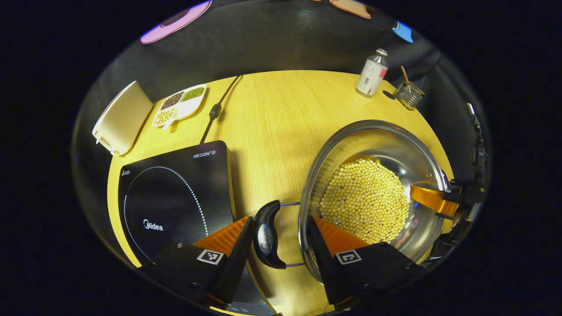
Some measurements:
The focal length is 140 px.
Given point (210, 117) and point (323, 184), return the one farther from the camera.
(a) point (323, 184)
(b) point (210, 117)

b

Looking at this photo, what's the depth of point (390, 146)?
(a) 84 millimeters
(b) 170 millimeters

b

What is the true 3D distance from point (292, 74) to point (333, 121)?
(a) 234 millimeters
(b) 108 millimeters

a

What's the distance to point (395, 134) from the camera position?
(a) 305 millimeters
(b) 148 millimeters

b

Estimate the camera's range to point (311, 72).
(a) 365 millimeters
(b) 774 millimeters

a

